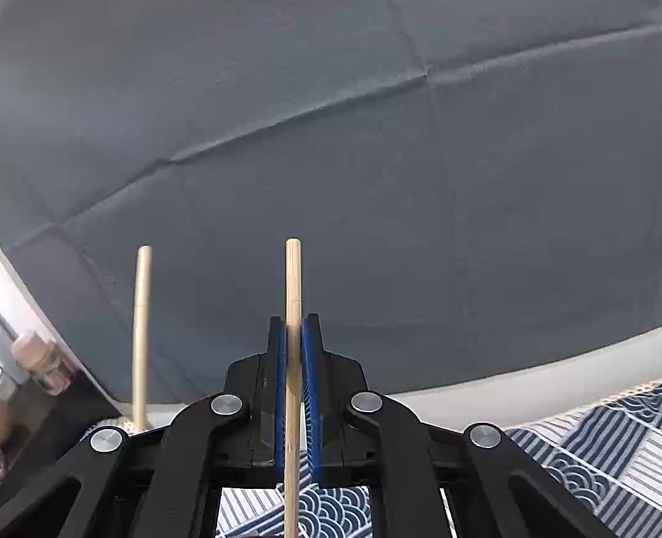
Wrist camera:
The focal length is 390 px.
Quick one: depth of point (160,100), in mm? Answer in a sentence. Point (160,100) lies at roughly 264 mm from the camera.
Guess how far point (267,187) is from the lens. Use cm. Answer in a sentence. Point (267,187) sits 29.4 cm from the camera.
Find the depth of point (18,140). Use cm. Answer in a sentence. The distance between the lens and point (18,140) is 30.3 cm.
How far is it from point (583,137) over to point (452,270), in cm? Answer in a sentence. Point (583,137) and point (452,270) are 15.3 cm apart.
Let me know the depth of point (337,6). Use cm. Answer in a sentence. The range from the camera to point (337,6) is 21.2 cm.
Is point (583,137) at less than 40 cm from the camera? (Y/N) Y
